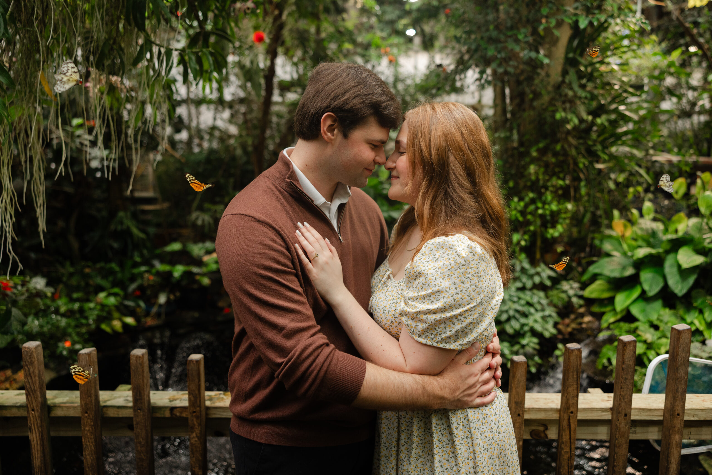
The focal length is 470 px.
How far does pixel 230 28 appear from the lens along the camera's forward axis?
2.11 metres

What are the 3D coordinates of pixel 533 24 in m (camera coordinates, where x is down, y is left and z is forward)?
(-1.70, -1.42, 3.73)

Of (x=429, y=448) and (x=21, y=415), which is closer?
(x=429, y=448)

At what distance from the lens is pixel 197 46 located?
5.78ft

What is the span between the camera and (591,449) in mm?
2824

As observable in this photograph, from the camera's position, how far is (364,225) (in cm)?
158

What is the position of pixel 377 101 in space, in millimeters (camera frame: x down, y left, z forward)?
(-392, -61, 1337)

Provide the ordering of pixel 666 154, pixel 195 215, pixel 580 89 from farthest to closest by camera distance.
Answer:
pixel 195 215
pixel 666 154
pixel 580 89

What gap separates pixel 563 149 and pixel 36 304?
4343 mm

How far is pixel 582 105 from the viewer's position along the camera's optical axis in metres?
3.92

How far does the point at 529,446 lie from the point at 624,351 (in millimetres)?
1611

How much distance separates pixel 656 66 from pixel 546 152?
1602 mm

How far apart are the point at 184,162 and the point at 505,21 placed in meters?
4.42

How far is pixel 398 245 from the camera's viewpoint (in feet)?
4.94

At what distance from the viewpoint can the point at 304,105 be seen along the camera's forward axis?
137 cm

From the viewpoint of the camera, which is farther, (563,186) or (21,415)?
(563,186)

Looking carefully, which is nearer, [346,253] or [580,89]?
[346,253]

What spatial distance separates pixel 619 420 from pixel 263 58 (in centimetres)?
535

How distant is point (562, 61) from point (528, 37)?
1.55 ft

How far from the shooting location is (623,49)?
13.4ft

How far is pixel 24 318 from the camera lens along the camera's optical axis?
222 cm

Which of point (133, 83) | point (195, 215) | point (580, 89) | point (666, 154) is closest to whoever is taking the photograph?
point (133, 83)

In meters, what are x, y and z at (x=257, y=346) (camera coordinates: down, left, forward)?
(0.27, 0.24, 1.14)
